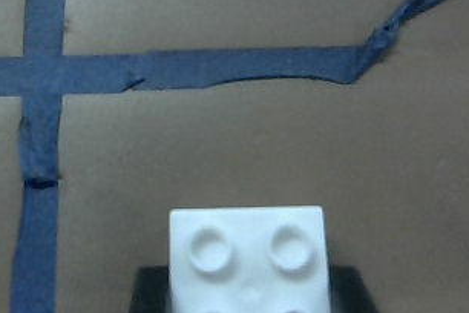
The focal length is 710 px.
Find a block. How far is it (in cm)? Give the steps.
Position in the image: (250, 307)
Edge pixels: (172, 294), (326, 290)
Apparent span = √((326 - 172)² + (294 - 290)²) = 154 px
Real span ≈ 3.1 cm
Distance from the camera = focal length × real span / apparent span = 710 × 3.1 / 154 = 14.3 cm
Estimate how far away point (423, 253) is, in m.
0.163
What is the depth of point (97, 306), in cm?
16.1
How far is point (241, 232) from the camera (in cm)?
14.7
